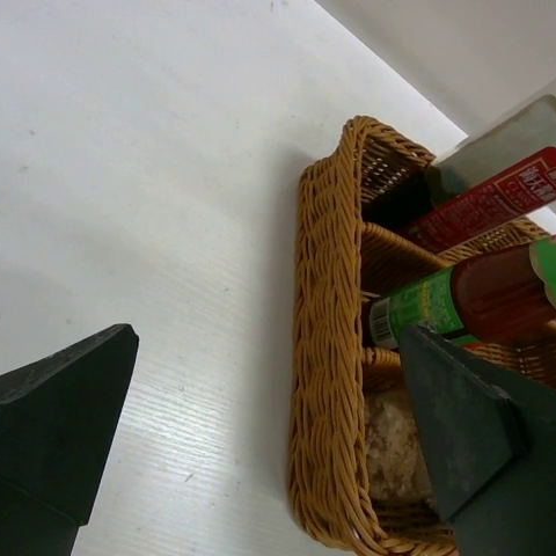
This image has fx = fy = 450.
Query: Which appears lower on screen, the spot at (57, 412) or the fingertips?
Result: The spot at (57, 412)
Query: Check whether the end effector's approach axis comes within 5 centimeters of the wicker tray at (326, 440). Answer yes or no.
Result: No
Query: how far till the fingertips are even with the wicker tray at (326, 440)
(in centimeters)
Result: 0.6 centimeters
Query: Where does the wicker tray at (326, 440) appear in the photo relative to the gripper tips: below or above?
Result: Below
